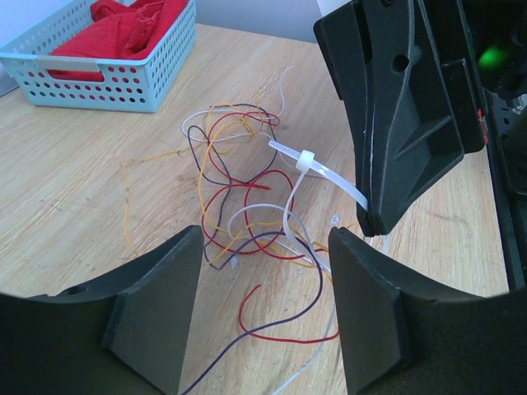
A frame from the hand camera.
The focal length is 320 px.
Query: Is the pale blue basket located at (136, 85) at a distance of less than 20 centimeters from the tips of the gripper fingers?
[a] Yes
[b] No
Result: b
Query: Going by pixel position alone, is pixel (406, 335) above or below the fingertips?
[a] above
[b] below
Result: b
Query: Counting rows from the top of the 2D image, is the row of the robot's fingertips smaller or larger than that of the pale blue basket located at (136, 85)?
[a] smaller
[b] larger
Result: b
